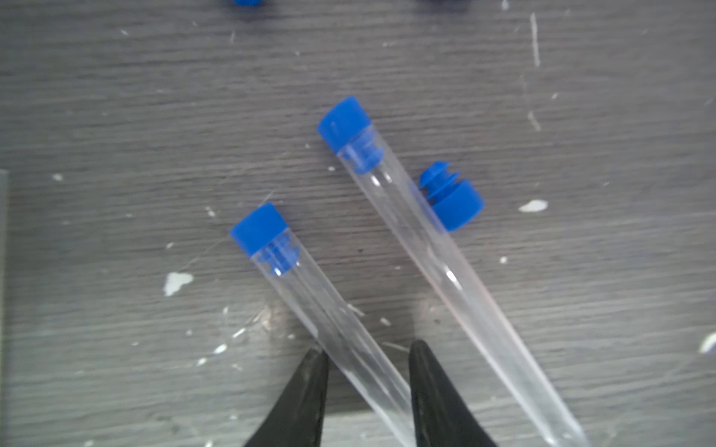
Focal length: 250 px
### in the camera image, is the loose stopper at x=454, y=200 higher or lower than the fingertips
higher

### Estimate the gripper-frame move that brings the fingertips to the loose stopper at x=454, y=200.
1.2 in to the right, then 2.2 in up, then 0.5 in forward

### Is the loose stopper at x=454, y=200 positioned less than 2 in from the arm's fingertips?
no

